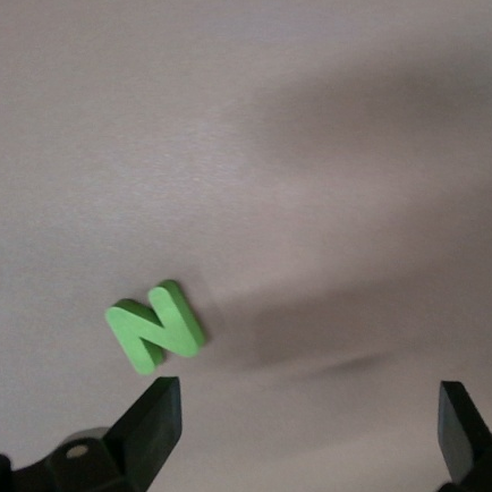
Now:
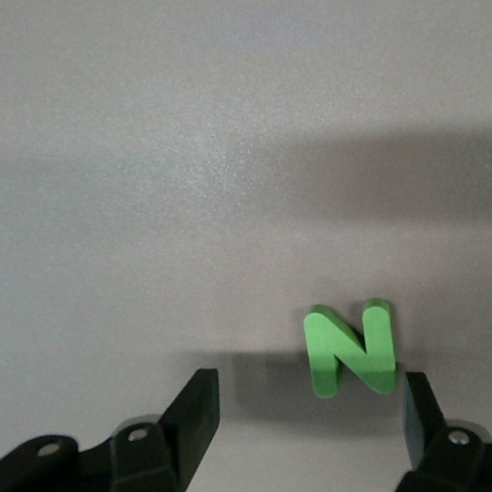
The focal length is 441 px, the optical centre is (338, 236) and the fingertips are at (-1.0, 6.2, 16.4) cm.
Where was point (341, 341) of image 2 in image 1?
[140, 324]
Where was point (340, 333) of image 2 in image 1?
[137, 318]
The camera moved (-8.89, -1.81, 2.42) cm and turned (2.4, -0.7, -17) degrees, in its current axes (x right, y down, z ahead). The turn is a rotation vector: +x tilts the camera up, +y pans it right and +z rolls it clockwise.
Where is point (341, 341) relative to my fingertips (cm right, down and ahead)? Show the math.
In image 1: (140, 324)
Lens distortion: small
Without the rotation = (140, 324) rotated by (-2.4, 0.7, 17) degrees = (125, 281)
Parallax in x = 125 - 341 = -216 px
Pixels from centre = 125 - 338 = -213 px
Depth = (focal length · move right - pixels from centre · move ahead) / parallax = (441 · (-8.89) - (-213) · 2.42) / (-216) = (-3920.49 - (-515.46)) / (-216) = -3405.03 / (-216) = 15.8 cm
Right of the camera = (x - centre x) · depth / focal length = (341 - 338) · 15.8 / 441 = 0.1 cm
Down from the camera = (y - centre y) · depth / focal length = (341 - 236) · 15.8 / 441 = 3.8 cm
Offset = (right, down, depth) - fingertips = (0.1, 3.8, 15.8) - (-1.0, 6.2, 16.4) = (1.1, -2.4, -0.6) cm
Is that point where the fingertips would close? no
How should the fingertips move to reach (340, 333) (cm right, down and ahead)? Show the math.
In image 1: (137, 318)
Lens distortion: small
Without the rotation = (137, 318) rotated by (-2.4, 0.7, 17) degrees = (124, 275)
Parallax in x = 124 - 340 = -216 px
Pixels from centre = 124 - 338 = -214 px
Depth = (focal length · move right - pixels from centre · move ahead) / parallax = (441 · (-8.89) - (-214) · 2.42) / (-216) = (-3920.49 - (-517.88)) / (-216) = -3402.61 / (-216) = 15.8 cm
Right of the camera = (x - centre x) · depth / focal length = (340 - 338) · 15.8 / 441 = 0.1 cm
Down from the camera = (y - centre y) · depth / focal length = (333 - 236) · 15.8 / 441 = 3.5 cm
Offset = (right, down, depth) - fingertips = (0.1, 3.5, 15.8) - (-1.0, 6.2, 16.4) = (1.1, -2.7, -0.6) cm
Is that point where the fingertips would close? no
